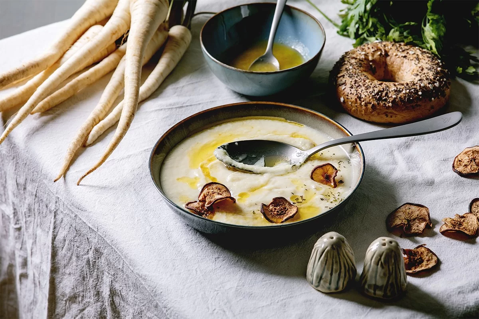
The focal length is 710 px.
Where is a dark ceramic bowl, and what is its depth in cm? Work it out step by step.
Pixel: (246, 112)
Endpoints: (149, 166), (361, 148)
Apparent size = √((361 - 149)² + (166 - 148)²) = 213 px
Physical size ≈ 17.8 cm
Depth = focal length · physical size / apparent size = 710 · 17.8 / 213 = 59.3 cm
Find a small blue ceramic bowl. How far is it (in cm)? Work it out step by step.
Pixel: (252, 31)
Endpoints: (201, 48), (324, 42)
Apparent size = √((324 - 201)² + (48 - 42)²) = 123 px
Physical size ≈ 12.6 cm
Depth = focal length · physical size / apparent size = 710 · 12.6 / 123 = 72.7 cm
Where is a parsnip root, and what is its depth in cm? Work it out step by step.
Pixel: (109, 97)
Endpoints: (54, 180), (163, 24)
Apparent size = √((163 - 54)² + (180 - 24)²) = 190 px
Physical size ≈ 18.0 cm
Depth = focal length · physical size / apparent size = 710 · 18.0 / 190 = 67.3 cm
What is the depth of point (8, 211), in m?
0.67
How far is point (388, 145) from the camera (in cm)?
62.7
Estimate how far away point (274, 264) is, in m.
0.52
